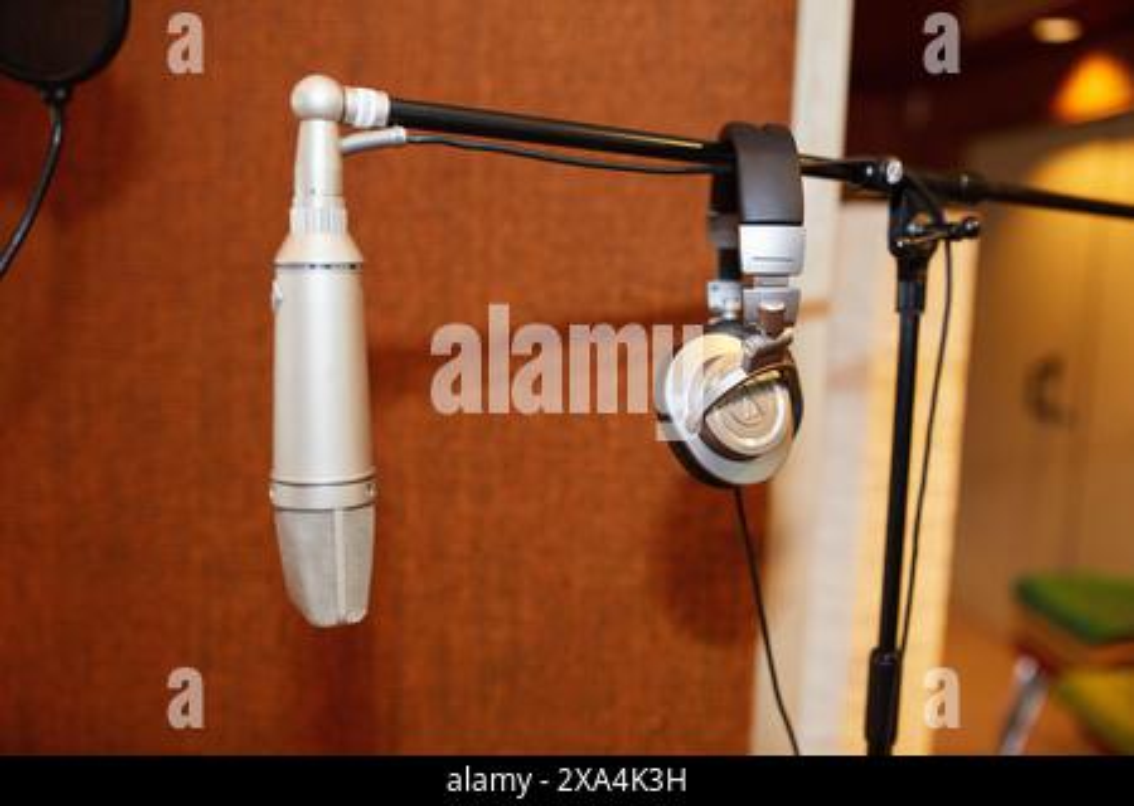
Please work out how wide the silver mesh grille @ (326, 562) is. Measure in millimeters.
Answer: 60 mm
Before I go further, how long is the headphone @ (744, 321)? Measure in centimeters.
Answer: 21.3 cm
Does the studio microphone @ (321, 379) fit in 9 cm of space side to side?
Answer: yes
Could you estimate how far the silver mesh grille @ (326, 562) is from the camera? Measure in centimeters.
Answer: 70.9 cm
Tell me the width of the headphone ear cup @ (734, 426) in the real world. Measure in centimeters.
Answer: 8.4 cm
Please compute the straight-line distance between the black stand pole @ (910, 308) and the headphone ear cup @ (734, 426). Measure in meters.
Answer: 0.196 m
